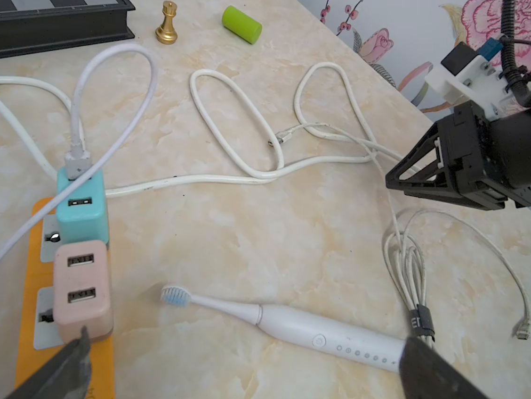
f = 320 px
[request] If y increases upward from the bottom of the image, is the y of the pink adapter located at [82, 289] minus the y of the teal adapter located at [82, 211] negative or positive?
[reply] negative
[request] If this photo were printed on thin paper and viewed from the printed side, on which side would the teal adapter located at [82, 211] be: right or left?
[reply] left
